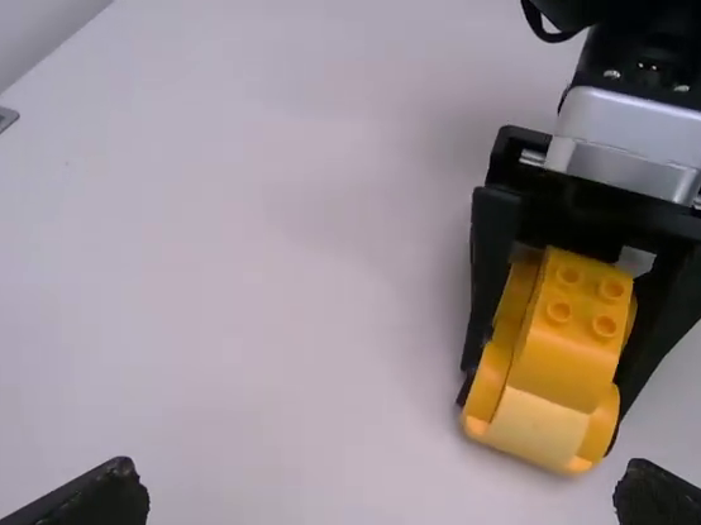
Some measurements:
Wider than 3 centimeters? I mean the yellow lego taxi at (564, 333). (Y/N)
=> Y
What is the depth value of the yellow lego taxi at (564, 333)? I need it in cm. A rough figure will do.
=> roughly 18 centimeters
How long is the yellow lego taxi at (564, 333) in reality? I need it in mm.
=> roughly 84 millimeters
